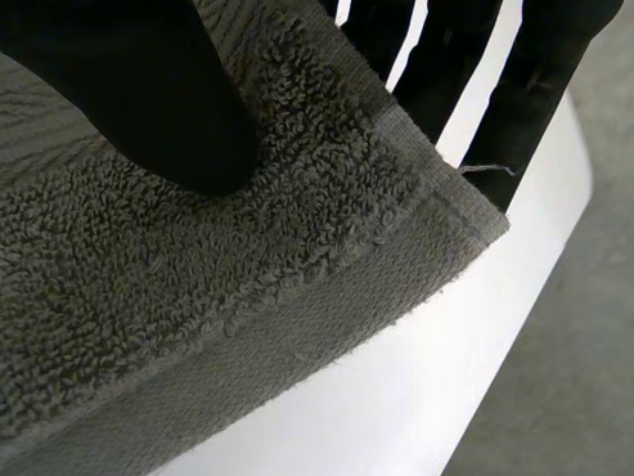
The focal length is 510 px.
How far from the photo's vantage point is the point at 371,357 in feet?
0.876

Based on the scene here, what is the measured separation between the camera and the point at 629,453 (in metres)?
0.772

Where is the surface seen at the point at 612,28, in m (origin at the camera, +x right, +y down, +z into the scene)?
(0.321, -0.227, 0.541)

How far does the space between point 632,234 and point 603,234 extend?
0.104 ft

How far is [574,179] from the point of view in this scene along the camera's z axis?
1.833 feet

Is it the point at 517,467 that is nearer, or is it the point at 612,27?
the point at 612,27

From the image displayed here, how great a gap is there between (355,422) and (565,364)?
0.637m

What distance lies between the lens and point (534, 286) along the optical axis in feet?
1.394

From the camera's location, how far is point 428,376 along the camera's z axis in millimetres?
300

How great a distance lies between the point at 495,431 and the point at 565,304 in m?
0.322

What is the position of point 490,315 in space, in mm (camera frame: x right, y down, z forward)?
(124, 55, 362)

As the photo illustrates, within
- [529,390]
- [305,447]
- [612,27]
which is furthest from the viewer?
[529,390]

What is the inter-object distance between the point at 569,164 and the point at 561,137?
0.031 meters

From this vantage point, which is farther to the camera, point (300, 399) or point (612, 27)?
point (612, 27)

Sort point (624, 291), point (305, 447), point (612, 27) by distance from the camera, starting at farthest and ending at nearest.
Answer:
point (624, 291), point (612, 27), point (305, 447)

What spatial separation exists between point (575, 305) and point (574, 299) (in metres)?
0.010

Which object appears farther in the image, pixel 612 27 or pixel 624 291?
pixel 624 291

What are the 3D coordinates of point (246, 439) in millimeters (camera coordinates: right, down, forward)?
(-29, 82, 208)

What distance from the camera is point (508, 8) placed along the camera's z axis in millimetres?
494

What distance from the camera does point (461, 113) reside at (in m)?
0.378

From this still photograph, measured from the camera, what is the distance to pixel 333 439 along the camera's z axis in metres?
0.241

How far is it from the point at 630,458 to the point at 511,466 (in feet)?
0.715

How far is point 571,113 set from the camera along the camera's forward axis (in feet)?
1.939
